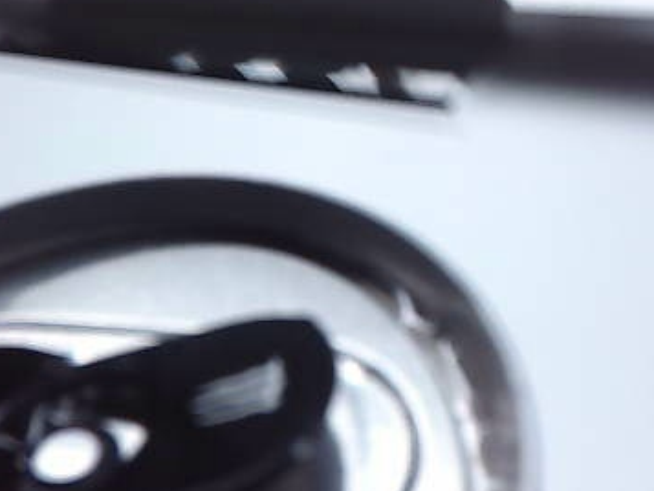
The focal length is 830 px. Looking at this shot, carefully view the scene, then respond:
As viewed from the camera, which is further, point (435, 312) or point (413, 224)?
point (413, 224)

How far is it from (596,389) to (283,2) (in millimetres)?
349

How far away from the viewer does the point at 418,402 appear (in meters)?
0.252

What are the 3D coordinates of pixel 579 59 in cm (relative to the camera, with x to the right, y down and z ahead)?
(13.4, -9.8, 43.7)

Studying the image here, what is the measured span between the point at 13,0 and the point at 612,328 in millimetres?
567

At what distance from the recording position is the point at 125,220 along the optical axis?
0.340m

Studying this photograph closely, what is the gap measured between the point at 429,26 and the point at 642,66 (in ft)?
0.402

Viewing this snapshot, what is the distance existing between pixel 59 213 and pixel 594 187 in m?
0.217

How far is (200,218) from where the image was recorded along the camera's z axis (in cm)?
33.4

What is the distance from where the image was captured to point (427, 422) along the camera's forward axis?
246mm

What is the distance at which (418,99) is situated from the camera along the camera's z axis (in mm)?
422

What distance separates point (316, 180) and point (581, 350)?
0.148 metres

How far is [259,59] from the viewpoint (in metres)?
0.491

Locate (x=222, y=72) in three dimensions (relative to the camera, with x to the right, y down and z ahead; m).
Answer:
(-0.062, -0.102, 0.484)

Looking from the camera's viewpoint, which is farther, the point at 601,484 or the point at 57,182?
the point at 57,182

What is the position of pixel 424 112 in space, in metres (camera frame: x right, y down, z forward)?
(0.048, -0.066, 0.410)

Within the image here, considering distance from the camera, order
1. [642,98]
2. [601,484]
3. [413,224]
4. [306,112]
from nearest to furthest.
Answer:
1. [601,484]
2. [413,224]
3. [642,98]
4. [306,112]

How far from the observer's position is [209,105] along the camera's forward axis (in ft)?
1.477

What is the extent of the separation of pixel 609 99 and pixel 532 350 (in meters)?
0.178

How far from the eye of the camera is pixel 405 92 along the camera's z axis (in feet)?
1.408

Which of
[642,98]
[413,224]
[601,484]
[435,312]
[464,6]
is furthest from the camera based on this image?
[464,6]

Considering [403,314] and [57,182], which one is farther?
[57,182]

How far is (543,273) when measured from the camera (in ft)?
0.982
